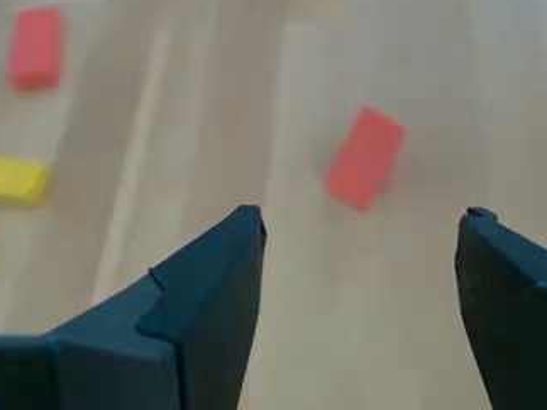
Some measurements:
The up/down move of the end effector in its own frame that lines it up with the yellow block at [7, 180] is 0.08 m down.
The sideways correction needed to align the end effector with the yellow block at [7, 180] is 0.20 m to the left.
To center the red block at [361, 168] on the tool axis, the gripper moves 0.02 m to the right and 0.08 m down.
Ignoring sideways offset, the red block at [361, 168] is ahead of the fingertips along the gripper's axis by 0.21 m.
